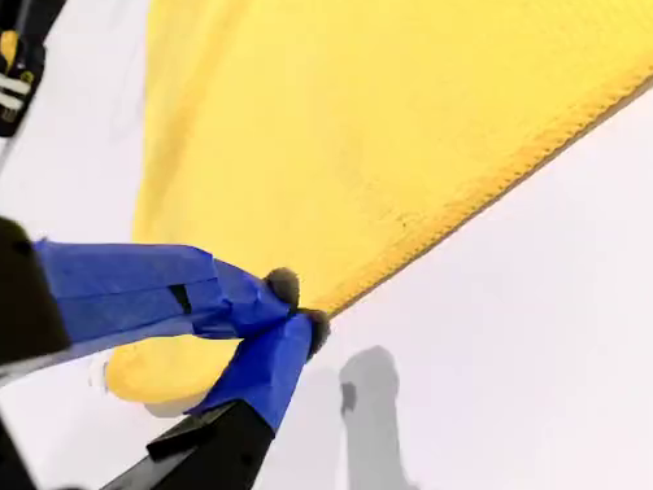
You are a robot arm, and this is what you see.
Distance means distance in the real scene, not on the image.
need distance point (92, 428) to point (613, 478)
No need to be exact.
around 10 inches

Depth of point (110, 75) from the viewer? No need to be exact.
around 19 inches

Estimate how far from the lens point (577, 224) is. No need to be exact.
around 5 inches

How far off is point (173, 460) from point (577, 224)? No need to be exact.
around 4 inches

